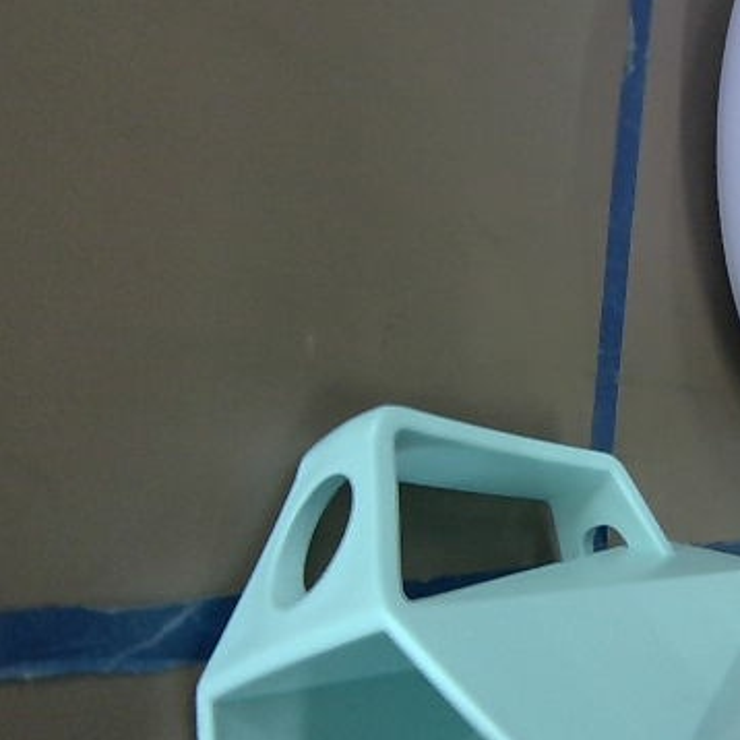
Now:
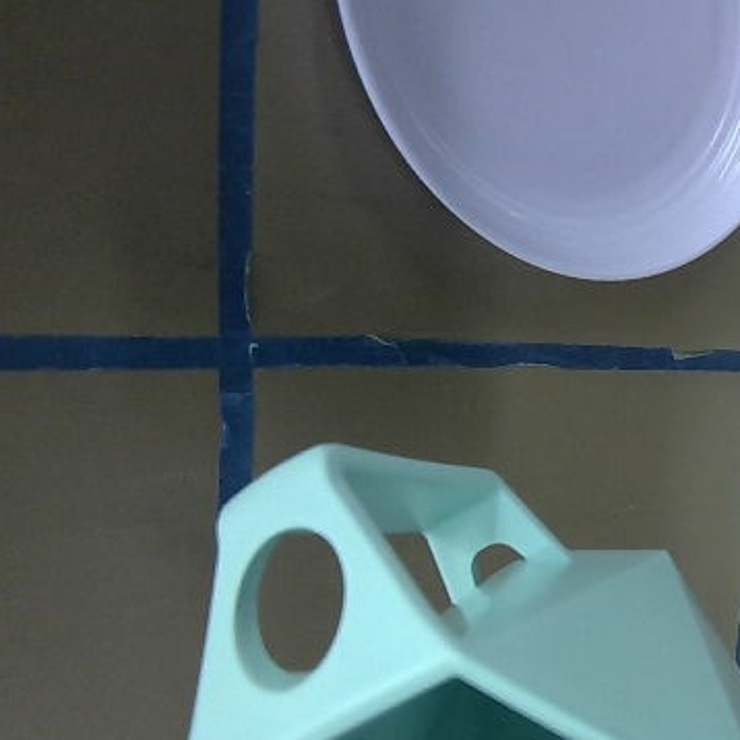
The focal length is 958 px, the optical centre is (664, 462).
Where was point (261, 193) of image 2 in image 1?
[627, 381]
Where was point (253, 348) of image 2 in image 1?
hidden
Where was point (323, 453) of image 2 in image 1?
moved
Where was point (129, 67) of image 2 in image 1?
[547, 228]
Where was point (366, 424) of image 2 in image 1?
hidden
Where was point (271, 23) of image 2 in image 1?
[649, 186]
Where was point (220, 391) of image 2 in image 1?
hidden
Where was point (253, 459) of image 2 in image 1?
hidden
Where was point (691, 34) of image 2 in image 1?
out of view
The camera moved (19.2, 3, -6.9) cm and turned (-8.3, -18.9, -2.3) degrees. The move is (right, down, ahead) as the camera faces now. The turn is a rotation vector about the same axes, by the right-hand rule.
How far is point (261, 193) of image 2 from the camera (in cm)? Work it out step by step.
In image 1: (627, 381)
Lens distortion: small
Without the rotation = (627, 381) rotated by (8.3, 18.9, 2.3) degrees = (961, 236)
Disparity in x = 961 − 261 = 700 px
Pixels from centre = 961 − 664 = 297 px
Depth = (focal length × move right − pixels from centre × move ahead) ÷ disparity = (958 × 19.2 − 297 × (-6.9)) ÷ 700 = (18393.6 − (-2049.3)) ÷ 700 = 20442.9 ÷ 700 = 29.2 cm
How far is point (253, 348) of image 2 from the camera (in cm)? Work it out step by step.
In image 1: hidden, so can't triangulate
Estimated depth ≈ 30.0 cm
